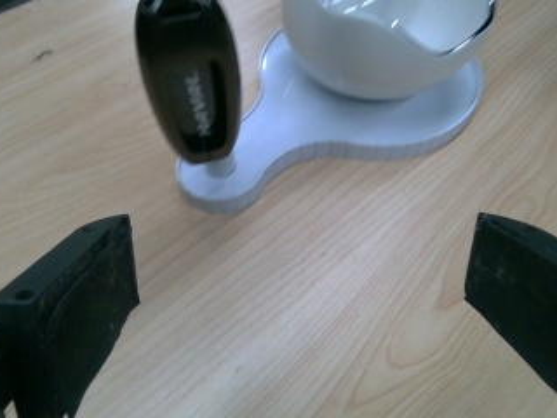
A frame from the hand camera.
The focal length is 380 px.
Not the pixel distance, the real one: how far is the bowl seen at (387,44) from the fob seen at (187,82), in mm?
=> 117 millimeters.
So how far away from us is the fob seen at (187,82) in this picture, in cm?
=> 15.6 centimeters.
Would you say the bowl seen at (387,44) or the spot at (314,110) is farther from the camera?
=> The spot at (314,110).
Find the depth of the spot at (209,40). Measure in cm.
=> 14.5 centimeters.
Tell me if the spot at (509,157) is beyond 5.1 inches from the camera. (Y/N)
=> Y.
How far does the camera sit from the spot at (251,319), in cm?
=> 20.5 centimeters.
